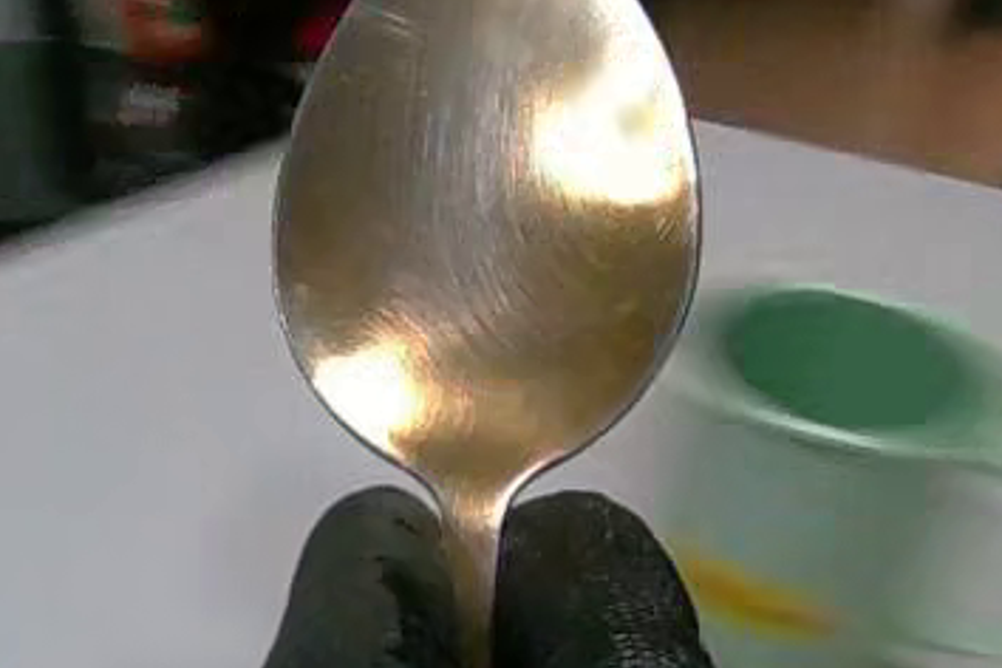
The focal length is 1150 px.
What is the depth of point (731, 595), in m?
0.30
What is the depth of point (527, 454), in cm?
10.9
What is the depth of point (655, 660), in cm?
6.9
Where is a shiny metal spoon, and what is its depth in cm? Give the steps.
Pixel: (485, 202)
Opposite edges: (282, 184), (652, 375)
Apparent size = sqrt((652 - 282)^2 + (375 - 184)^2) = 416 px
Real size ≈ 4.1 cm
Depth = focal length * real size / apparent size = 1150 * 4.1 / 416 = 11.3 cm
